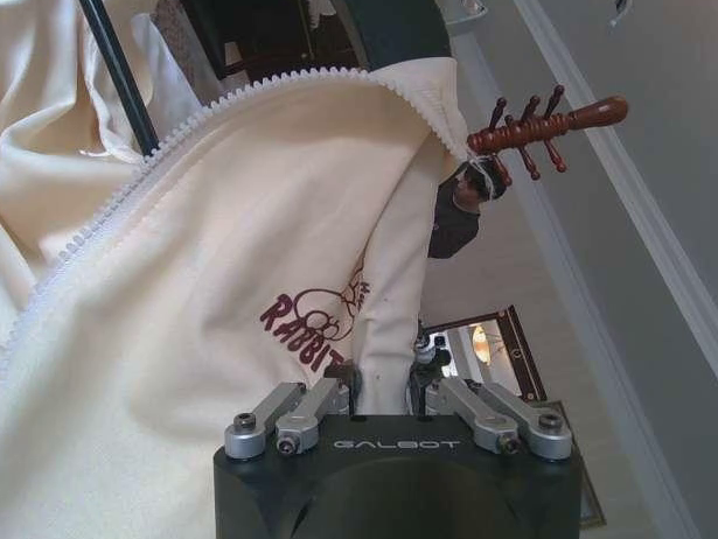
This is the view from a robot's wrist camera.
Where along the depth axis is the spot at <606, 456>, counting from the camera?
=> 3155 millimetres
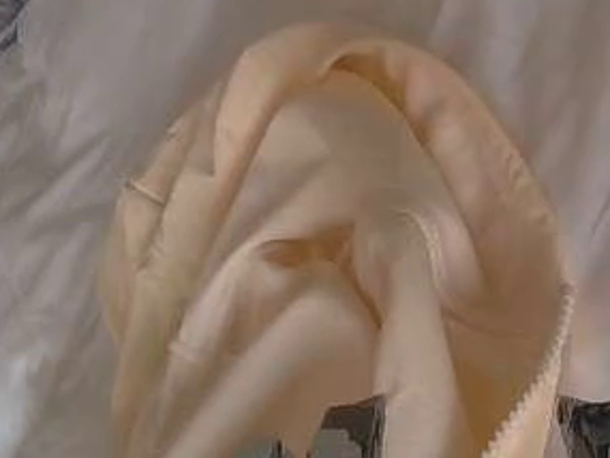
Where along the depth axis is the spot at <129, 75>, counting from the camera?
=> 650 millimetres
